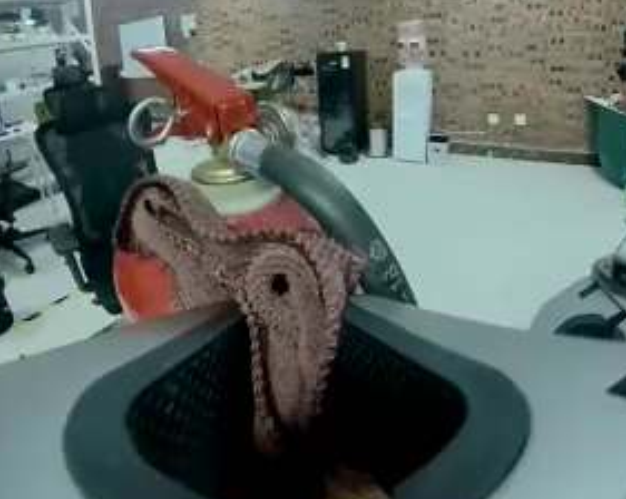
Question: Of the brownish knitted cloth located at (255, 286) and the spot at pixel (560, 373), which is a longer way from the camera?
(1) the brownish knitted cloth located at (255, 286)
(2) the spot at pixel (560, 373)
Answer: 1

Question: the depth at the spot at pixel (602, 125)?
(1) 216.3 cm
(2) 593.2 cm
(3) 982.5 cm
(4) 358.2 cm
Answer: 1

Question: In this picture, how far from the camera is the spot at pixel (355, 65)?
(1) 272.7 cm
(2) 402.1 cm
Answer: 1

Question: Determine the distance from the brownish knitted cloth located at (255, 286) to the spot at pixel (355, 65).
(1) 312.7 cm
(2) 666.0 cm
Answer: 1

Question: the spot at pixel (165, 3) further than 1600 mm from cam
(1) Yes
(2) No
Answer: 1

